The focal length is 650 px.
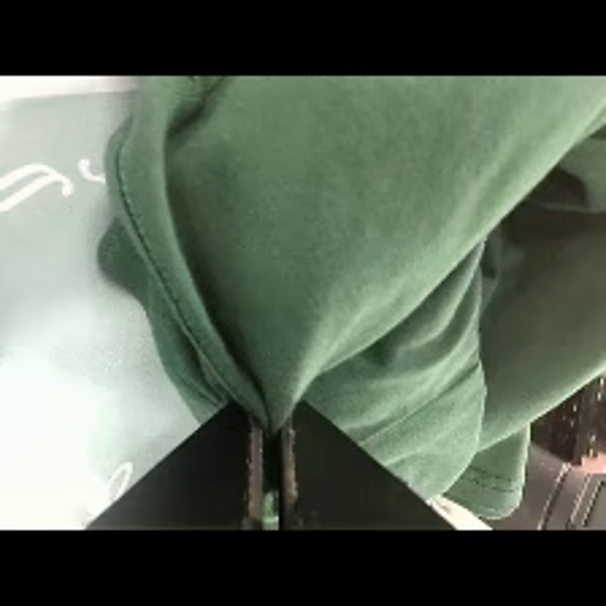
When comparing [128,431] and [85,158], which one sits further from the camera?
[128,431]

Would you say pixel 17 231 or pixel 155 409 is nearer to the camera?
pixel 17 231

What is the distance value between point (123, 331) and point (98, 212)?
0.124ft

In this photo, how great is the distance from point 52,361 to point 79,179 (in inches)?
1.90

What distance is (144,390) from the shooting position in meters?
0.207

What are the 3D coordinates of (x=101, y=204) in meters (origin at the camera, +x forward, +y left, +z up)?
(0.170, 0.047, 0.029)

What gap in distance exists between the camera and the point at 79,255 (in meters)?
0.169

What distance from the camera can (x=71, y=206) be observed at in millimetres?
162

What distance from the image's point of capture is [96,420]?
0.631 feet

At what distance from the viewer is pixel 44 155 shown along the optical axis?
0.152m

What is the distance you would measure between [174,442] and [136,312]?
0.187ft

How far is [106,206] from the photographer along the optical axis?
0.172 meters

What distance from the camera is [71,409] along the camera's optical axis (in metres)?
0.183

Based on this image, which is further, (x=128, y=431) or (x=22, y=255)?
(x=128, y=431)

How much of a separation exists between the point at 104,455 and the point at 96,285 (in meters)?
0.057

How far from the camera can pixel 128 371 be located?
198 millimetres

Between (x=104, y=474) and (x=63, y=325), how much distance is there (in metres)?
0.057

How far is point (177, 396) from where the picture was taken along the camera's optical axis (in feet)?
0.726

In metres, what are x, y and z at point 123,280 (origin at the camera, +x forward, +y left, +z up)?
(0.180, 0.044, 0.009)

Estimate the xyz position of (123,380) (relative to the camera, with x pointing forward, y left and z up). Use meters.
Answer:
(0.197, 0.048, -0.020)
